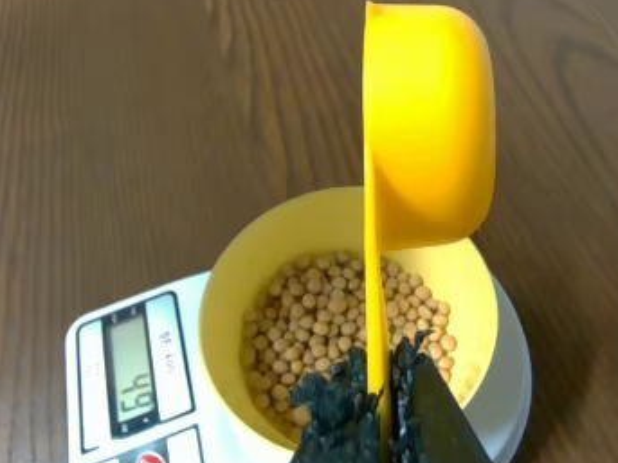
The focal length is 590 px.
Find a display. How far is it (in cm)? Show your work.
Pixel: (134, 400)
Endpoints: (124, 321), (136, 416)
Size in the image = sqrt((136 - 124)^2 + (416 - 321)^2) = 96 px
Physical size: about 5.0 cm
Distance from the camera = focal length * physical size / size in the image = 590 * 5.0 / 96 = 30.7 cm
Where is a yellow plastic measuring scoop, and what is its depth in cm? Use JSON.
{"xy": [431, 116], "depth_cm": 12.6}
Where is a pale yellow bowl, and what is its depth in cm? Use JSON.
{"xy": [310, 226], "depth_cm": 27.7}
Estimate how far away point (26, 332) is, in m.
0.32
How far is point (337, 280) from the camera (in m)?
0.28
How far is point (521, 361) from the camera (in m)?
0.27
